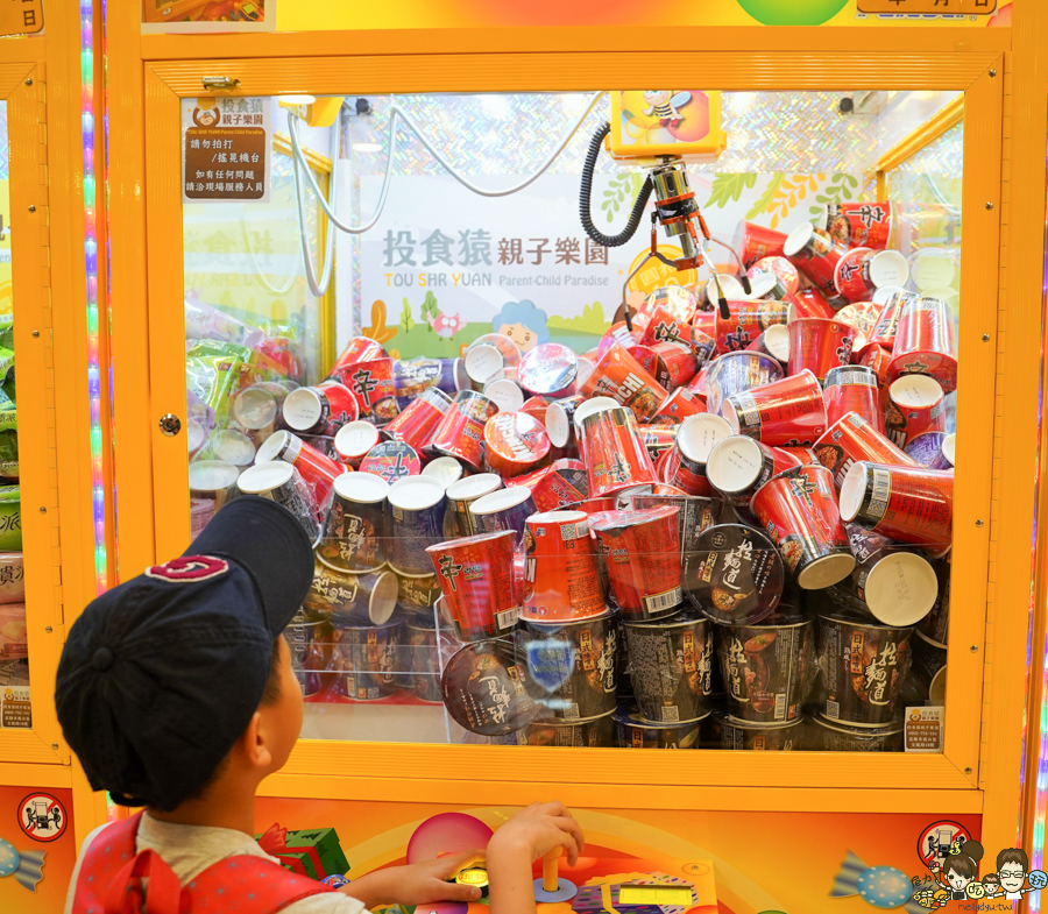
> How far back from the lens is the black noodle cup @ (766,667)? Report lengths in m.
1.204 meters
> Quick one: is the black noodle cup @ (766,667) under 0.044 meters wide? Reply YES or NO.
NO
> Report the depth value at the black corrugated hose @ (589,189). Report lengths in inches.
58.9 inches
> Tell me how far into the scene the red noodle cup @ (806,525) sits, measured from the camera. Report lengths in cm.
119.2 centimeters
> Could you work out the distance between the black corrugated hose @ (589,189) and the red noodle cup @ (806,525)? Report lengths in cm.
53.6 centimeters
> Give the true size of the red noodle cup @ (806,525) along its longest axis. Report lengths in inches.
4.7 inches
